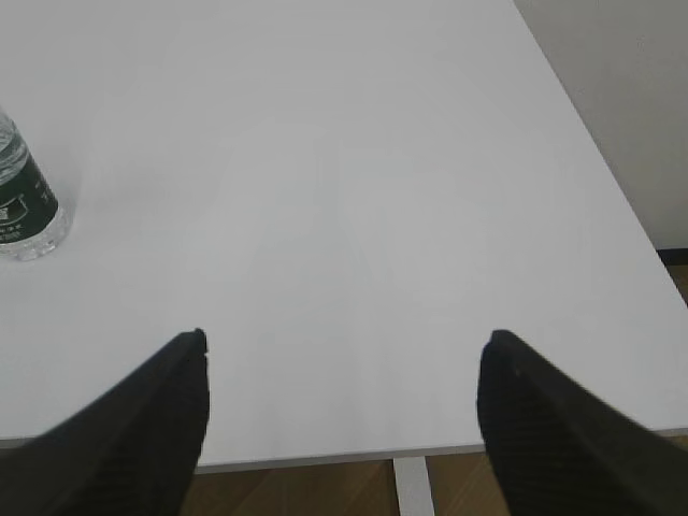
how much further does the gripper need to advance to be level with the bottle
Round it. 10 inches
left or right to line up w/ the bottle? left
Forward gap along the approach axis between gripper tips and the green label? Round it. 10 inches
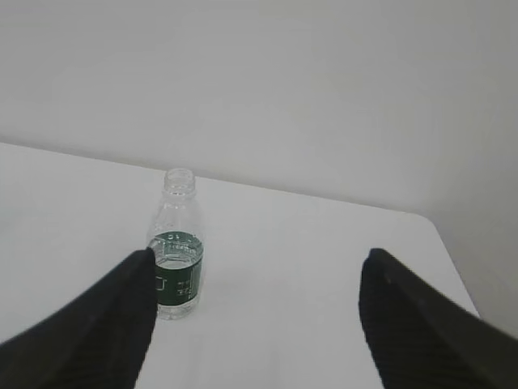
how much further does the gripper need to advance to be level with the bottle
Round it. 9 inches
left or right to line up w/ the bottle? left
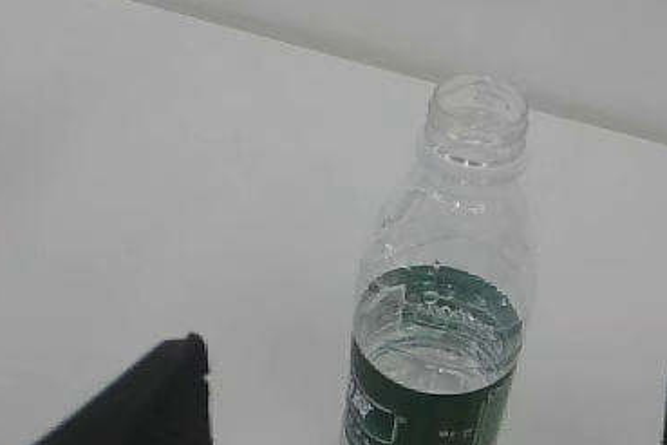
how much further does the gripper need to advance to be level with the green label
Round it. 5 inches
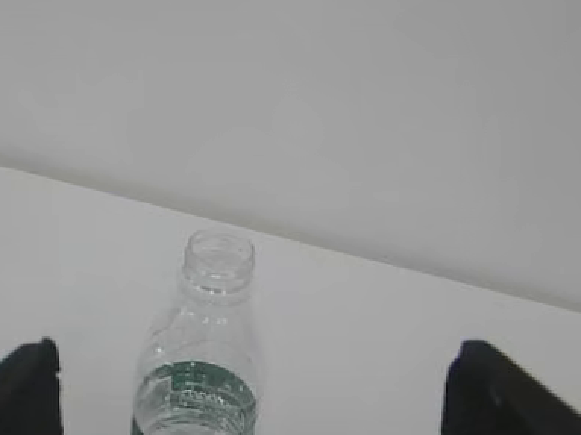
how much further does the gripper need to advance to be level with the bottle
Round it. 6 inches
